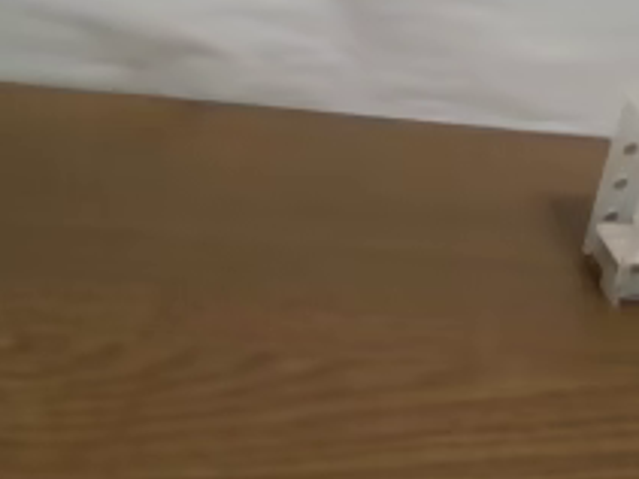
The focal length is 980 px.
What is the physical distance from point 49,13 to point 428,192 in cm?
25.7

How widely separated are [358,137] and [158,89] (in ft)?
0.439

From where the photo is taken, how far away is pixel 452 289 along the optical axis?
0.466 metres

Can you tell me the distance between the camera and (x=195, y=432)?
0.365m

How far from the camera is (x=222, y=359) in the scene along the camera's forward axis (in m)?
0.403

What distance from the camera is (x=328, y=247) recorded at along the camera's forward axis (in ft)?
1.601

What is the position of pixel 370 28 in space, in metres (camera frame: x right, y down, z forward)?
(0.032, -0.130, 0.610)

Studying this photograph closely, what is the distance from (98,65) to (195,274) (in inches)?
8.75

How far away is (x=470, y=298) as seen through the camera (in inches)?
18.12

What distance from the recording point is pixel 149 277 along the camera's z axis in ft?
1.471

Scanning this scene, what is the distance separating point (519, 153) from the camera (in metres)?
0.605

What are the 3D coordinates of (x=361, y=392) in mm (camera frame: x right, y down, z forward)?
(17, 62, 394)

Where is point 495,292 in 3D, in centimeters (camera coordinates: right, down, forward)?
(8.4, 2.5, 46.8)

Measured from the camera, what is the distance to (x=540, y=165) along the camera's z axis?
0.595 metres

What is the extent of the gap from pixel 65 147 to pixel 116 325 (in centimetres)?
17.1

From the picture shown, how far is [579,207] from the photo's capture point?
1.811 ft

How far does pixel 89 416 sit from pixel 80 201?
0.165 metres
